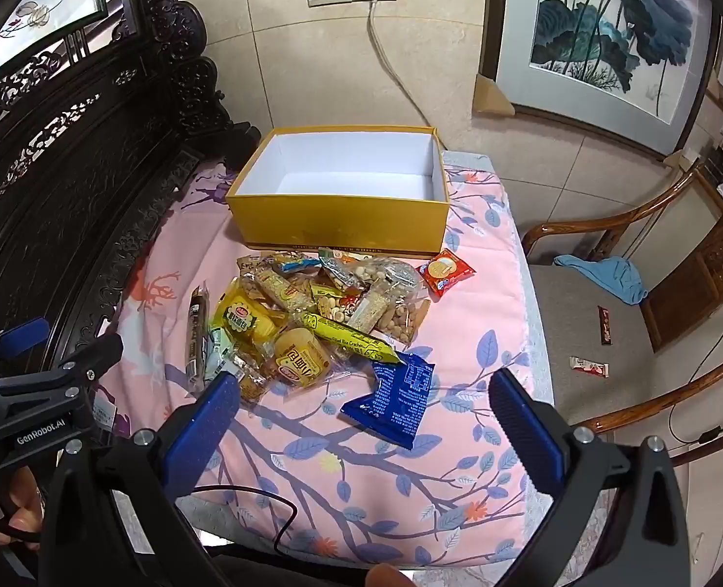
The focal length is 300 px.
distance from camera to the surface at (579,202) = 708 millimetres.
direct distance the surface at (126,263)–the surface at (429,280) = 520 millimetres.
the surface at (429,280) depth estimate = 424 millimetres.
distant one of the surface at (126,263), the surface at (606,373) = The surface at (606,373).
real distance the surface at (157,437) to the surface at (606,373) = 844 millimetres.
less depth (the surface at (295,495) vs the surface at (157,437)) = The surface at (157,437).
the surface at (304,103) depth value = 578 millimetres.
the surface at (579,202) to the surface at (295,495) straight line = 999 millimetres.
